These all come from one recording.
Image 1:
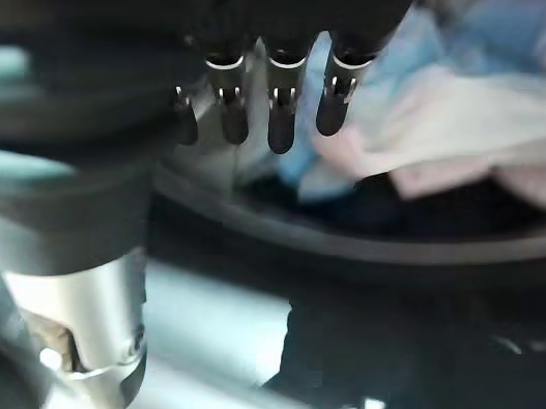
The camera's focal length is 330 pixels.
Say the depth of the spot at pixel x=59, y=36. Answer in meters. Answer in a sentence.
The camera sees the spot at pixel x=59, y=36 at a depth of 0.039 metres.
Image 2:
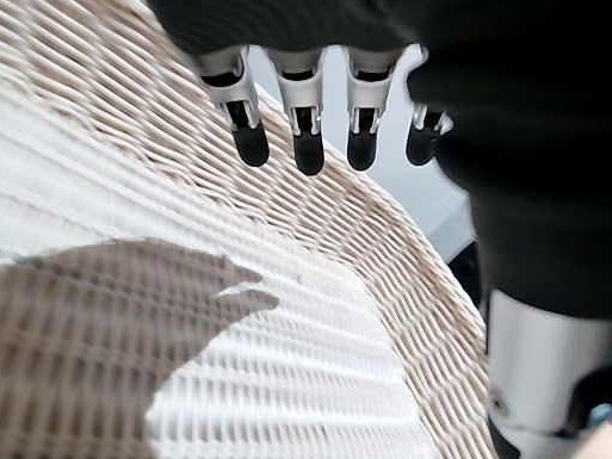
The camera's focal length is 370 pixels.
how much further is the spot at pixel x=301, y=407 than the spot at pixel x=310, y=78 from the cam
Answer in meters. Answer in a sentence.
From the viewpoint, the spot at pixel x=301, y=407 is farther than the spot at pixel x=310, y=78 by approximately 0.041 metres.
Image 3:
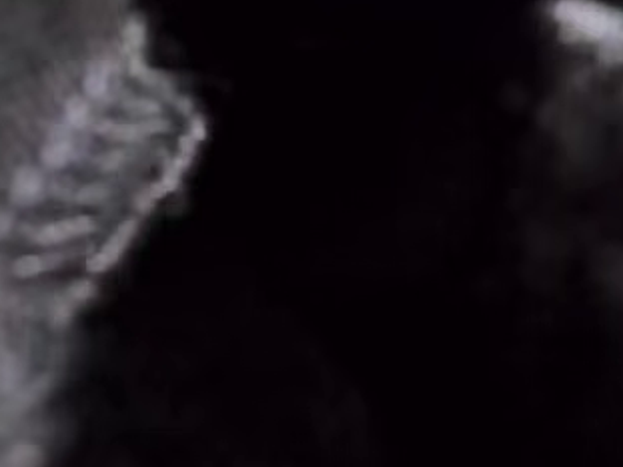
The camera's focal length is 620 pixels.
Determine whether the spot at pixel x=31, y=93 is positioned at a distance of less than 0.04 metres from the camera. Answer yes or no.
No.
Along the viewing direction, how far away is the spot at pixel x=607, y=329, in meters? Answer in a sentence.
In camera coordinates, the spot at pixel x=607, y=329 has a depth of 0.074 metres.
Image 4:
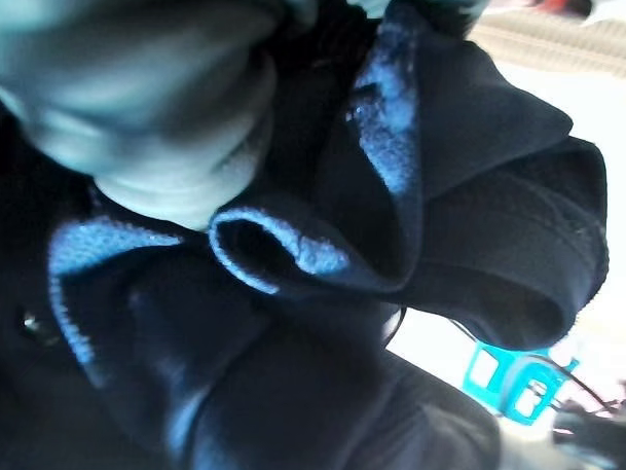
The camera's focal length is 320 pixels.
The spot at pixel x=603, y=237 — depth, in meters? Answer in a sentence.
In this image, the depth of the spot at pixel x=603, y=237 is roughly 0.088 metres.
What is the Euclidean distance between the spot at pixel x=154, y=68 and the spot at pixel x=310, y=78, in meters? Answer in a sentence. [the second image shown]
Taking depth into account, the spot at pixel x=154, y=68 and the spot at pixel x=310, y=78 are 0.105 metres apart.
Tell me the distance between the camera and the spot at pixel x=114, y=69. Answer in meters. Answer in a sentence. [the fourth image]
The camera sees the spot at pixel x=114, y=69 at a depth of 0.051 metres.
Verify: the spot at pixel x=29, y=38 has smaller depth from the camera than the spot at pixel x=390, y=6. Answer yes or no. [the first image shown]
Yes.
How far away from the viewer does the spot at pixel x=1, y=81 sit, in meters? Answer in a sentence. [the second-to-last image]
By my estimate, the spot at pixel x=1, y=81 is 0.072 metres from the camera.
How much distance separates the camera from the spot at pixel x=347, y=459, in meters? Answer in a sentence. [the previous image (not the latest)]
The spot at pixel x=347, y=459 lies at roughly 0.084 metres from the camera.
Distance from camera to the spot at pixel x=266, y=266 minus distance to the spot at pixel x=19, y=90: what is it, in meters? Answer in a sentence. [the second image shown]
The distance from the camera to the spot at pixel x=266, y=266 exceeds that to the spot at pixel x=19, y=90 by 0.048 metres.
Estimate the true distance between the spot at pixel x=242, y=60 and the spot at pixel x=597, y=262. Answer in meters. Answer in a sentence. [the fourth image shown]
distance from the spot at pixel x=242, y=60 to the spot at pixel x=597, y=262 is roughly 0.100 metres
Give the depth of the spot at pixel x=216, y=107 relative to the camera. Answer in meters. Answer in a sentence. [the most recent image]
The photo places the spot at pixel x=216, y=107 at a depth of 0.065 metres.
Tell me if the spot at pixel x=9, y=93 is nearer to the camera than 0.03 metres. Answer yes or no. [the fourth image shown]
No.
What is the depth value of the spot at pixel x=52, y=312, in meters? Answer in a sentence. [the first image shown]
The spot at pixel x=52, y=312 lies at roughly 0.064 metres from the camera.
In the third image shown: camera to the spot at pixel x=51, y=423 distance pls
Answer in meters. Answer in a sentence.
In camera coordinates, the spot at pixel x=51, y=423 has a depth of 0.081 metres.
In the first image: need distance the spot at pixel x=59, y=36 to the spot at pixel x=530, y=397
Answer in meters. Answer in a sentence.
The segment joining the spot at pixel x=59, y=36 and the spot at pixel x=530, y=397 has a length of 0.230 metres.
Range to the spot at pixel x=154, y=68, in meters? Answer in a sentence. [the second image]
The spot at pixel x=154, y=68 has a depth from the camera of 0.186 metres.
